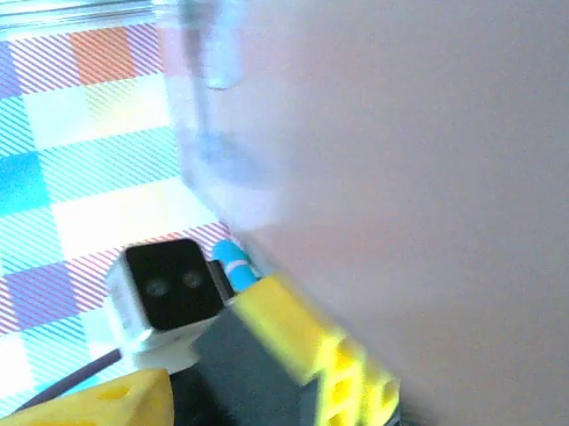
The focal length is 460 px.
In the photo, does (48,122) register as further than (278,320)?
Yes

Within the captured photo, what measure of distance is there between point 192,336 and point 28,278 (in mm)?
607

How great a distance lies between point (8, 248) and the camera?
68.3 cm

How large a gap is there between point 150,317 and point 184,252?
0.122 ft

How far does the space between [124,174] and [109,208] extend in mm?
60

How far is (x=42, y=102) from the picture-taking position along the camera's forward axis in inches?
27.96

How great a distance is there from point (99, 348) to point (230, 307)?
2.172 ft

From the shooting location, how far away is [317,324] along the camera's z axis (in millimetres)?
124

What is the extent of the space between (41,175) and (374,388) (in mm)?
700

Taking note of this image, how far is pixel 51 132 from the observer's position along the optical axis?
711mm

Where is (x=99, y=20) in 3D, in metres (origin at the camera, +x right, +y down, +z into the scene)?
(-0.301, -0.313, 0.737)

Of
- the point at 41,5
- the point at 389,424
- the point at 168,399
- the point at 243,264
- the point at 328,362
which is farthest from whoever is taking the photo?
the point at 41,5

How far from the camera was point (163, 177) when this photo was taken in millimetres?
757

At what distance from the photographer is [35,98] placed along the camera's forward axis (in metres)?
0.71

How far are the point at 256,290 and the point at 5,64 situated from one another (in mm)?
749

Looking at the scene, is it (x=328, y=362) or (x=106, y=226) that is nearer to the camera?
(x=328, y=362)

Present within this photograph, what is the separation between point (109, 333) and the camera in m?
0.72

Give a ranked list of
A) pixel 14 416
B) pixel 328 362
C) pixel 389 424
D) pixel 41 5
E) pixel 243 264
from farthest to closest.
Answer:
pixel 41 5 > pixel 243 264 > pixel 389 424 > pixel 328 362 > pixel 14 416

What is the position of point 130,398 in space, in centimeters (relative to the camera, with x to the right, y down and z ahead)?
(-2.6, 3.1, 7.6)

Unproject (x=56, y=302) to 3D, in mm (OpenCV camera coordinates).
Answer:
(-354, 139, 698)

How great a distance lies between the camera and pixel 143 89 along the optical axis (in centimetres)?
75.8

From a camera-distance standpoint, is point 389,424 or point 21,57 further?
point 21,57

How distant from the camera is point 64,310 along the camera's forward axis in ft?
2.30
